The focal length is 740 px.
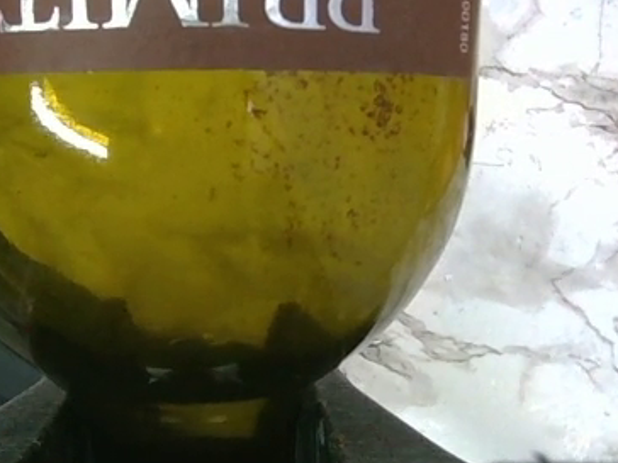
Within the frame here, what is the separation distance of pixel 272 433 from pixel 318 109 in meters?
0.047

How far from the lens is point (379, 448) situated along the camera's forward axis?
0.280 feet

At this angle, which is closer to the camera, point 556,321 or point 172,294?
point 172,294

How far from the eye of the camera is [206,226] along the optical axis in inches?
3.05

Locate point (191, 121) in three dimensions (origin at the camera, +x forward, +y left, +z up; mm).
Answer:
(75, 12, 11)

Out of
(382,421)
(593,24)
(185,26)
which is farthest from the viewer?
(593,24)

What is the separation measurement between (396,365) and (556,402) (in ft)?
0.236

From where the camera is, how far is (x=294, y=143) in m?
0.079

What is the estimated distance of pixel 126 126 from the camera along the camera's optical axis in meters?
0.073

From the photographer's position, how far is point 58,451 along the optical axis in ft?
0.287

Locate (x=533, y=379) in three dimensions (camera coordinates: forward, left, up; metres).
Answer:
(0.342, -0.100, -0.067)

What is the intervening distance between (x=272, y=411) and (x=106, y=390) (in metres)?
0.023

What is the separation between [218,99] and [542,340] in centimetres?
29.5

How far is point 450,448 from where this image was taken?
0.348 metres

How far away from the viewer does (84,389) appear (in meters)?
0.091

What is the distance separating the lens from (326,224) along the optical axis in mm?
83

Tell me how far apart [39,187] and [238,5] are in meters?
0.028

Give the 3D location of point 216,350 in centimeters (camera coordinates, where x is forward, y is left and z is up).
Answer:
(8.4, 1.1, -1.4)

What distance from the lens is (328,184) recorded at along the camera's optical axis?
82 millimetres

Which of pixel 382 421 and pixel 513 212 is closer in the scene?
pixel 382 421

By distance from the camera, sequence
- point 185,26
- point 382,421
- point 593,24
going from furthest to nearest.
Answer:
1. point 593,24
2. point 382,421
3. point 185,26

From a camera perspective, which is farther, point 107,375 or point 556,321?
point 556,321

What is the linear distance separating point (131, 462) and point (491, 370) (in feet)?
0.884
